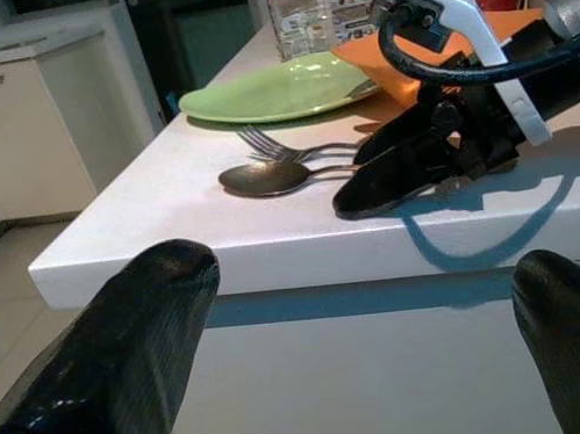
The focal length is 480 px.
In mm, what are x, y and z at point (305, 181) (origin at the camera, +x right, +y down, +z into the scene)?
(11, -24, 328)

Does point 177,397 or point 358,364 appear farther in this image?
point 358,364

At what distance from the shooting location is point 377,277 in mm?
266

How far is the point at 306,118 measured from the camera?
44.1 cm

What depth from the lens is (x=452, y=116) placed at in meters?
0.226

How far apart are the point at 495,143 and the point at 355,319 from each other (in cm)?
14.1

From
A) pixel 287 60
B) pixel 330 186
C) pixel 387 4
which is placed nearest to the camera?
pixel 387 4

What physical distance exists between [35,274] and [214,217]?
112 millimetres

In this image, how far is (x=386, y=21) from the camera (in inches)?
7.00

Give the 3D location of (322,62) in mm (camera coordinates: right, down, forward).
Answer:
(40, -191, 584)

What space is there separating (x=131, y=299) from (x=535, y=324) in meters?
0.073

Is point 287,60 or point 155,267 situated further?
point 287,60

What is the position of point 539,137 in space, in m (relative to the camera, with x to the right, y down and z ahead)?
(0.119, -0.038, 0.218)

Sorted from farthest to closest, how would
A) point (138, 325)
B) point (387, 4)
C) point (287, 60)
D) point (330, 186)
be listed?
point (287, 60) → point (330, 186) → point (387, 4) → point (138, 325)

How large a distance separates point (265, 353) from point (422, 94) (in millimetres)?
202

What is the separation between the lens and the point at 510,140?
22.6 cm

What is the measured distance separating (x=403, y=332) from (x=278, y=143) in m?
0.178

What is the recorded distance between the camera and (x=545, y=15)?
0.212 metres

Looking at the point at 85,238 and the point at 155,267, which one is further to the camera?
the point at 85,238

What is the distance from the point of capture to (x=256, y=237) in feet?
0.904

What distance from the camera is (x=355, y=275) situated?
0.878ft

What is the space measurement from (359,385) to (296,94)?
32.3cm

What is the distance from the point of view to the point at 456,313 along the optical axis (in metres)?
0.290
